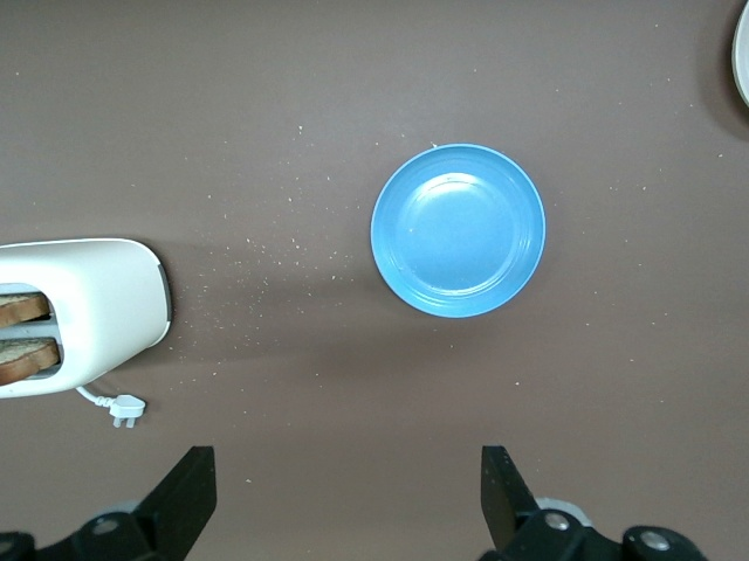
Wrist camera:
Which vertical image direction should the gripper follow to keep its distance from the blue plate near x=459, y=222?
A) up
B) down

B

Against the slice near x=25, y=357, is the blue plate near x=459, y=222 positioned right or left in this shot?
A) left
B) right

B

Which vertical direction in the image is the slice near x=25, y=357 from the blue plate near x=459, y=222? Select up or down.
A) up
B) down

B

